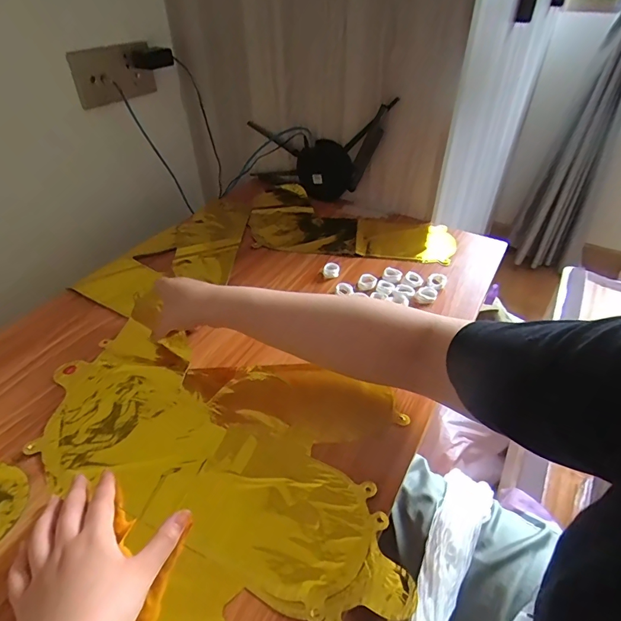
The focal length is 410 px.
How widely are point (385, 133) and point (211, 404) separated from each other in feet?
1.841

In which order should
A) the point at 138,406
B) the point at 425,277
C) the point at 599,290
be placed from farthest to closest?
the point at 599,290 → the point at 425,277 → the point at 138,406

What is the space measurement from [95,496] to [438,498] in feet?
1.470

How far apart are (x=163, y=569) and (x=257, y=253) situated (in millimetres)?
477

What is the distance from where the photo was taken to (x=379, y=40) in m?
0.658

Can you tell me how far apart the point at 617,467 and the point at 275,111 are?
0.771 metres

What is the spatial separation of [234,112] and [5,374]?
64.8 centimetres

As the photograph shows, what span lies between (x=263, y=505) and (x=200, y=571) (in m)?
0.072

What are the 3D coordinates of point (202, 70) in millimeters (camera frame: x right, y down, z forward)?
(-220, -489, 828)

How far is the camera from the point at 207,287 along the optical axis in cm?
44.1

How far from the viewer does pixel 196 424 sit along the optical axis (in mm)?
448

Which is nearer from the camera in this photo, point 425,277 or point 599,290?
point 425,277

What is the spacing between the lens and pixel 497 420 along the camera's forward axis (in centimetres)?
34.0

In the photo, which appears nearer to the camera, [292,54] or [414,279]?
[414,279]

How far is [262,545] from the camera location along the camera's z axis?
35.6 centimetres

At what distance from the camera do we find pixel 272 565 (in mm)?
343

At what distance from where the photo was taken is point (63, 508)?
36.2 centimetres

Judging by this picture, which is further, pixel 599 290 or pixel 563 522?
pixel 599 290

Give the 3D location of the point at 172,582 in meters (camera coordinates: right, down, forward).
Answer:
(-0.115, 0.226, 0.339)

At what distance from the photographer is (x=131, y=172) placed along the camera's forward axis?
83.1 centimetres

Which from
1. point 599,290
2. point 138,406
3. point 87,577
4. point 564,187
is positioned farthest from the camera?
point 564,187

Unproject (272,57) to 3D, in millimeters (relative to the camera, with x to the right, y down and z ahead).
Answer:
(-69, -458, 737)

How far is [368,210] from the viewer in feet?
2.671
